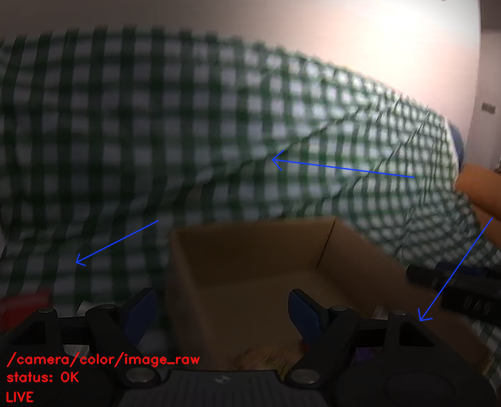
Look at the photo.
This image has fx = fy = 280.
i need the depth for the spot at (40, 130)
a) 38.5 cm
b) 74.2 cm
a)

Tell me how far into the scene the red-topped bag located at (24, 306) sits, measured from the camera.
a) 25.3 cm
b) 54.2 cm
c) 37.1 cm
a)

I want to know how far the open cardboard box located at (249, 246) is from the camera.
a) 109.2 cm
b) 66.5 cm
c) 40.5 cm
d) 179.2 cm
c)

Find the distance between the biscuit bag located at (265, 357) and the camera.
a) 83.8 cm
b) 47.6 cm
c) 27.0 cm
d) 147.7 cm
c)

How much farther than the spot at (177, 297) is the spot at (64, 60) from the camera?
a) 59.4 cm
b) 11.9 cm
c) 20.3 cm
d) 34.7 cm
b)

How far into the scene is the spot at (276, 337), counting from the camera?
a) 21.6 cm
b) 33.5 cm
b)

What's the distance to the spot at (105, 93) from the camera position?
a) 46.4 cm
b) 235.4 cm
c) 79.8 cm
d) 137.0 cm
a)

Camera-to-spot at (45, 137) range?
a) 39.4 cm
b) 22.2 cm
a)

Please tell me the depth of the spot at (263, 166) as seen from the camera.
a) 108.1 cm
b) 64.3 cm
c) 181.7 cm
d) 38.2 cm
b)

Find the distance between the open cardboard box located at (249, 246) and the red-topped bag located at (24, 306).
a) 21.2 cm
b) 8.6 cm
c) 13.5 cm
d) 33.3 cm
d)

